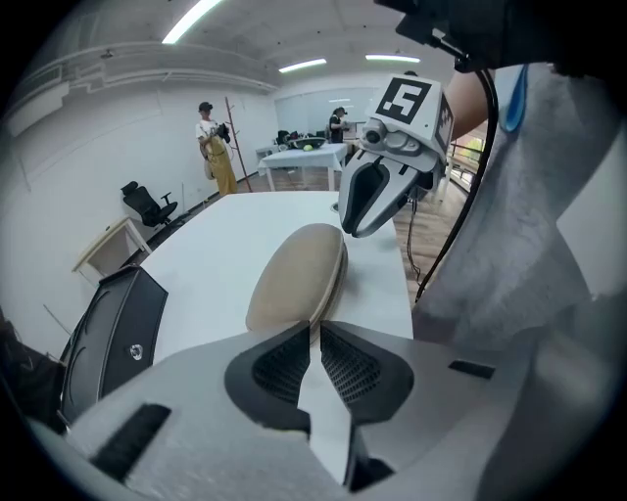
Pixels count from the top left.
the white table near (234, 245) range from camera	11.8 in
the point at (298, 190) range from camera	109.4 in
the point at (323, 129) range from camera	164.2 in
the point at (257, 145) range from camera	161.2 in
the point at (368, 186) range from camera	7.3 in
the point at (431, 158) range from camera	4.5 in
